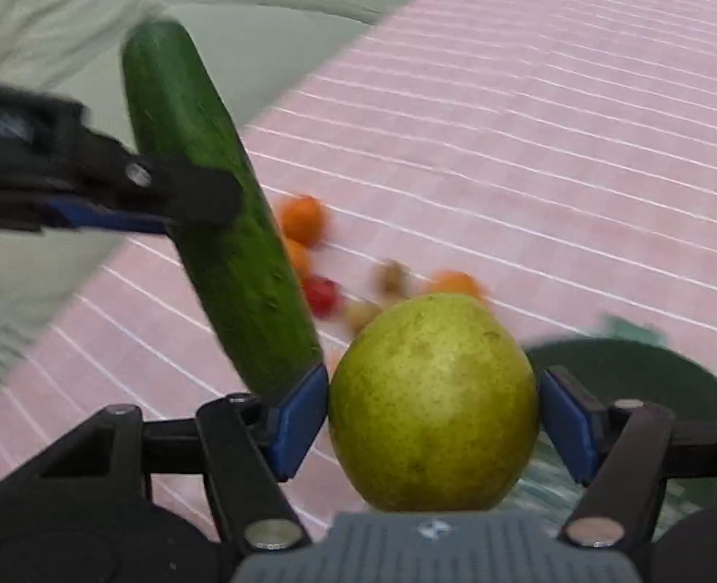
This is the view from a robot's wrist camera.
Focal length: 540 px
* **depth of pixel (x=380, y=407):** 12.0 cm
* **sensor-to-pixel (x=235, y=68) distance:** 73.8 cm
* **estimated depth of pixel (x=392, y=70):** 64.5 cm
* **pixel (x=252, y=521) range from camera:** 6.3 cm
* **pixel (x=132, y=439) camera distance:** 8.1 cm
